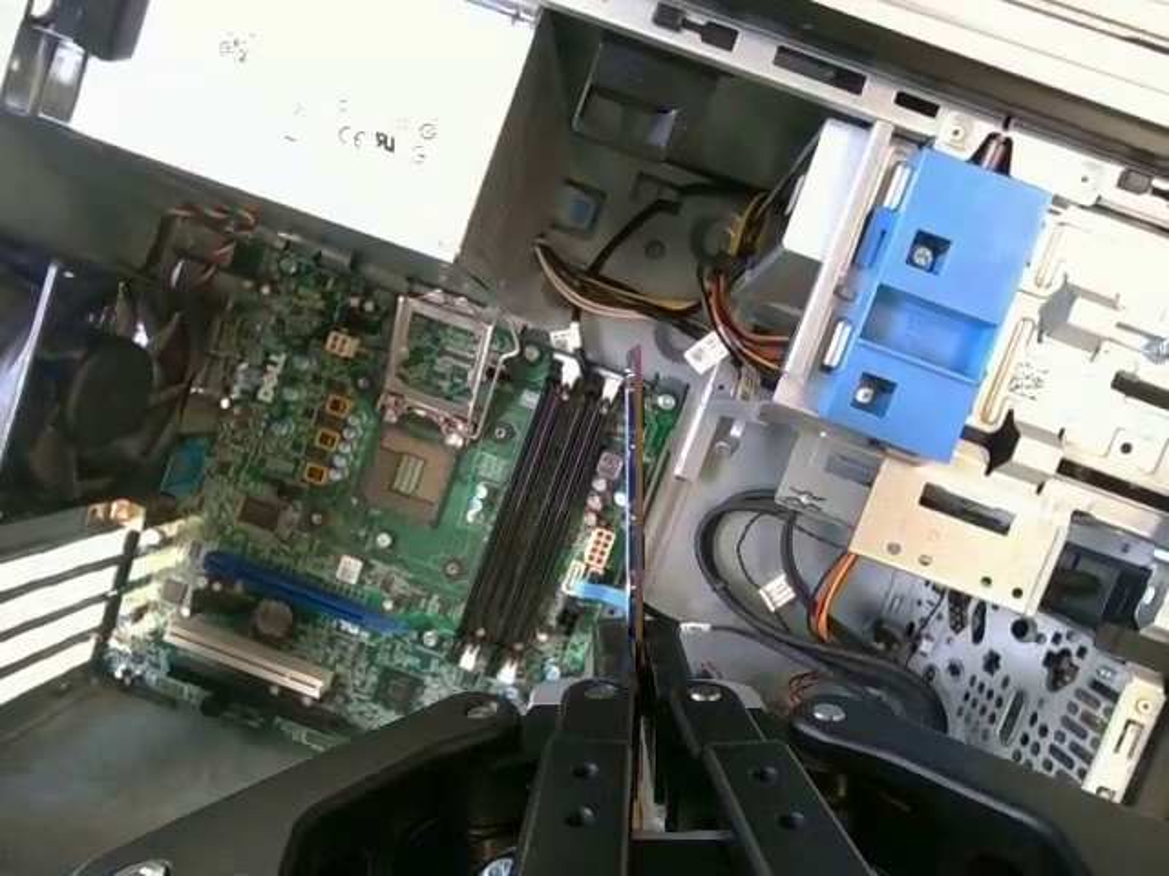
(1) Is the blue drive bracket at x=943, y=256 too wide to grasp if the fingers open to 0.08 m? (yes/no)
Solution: No.
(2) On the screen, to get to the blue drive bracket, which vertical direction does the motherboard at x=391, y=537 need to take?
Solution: up
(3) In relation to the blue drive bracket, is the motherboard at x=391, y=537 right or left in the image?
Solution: left
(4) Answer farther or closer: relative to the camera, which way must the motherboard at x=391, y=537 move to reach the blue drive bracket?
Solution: closer
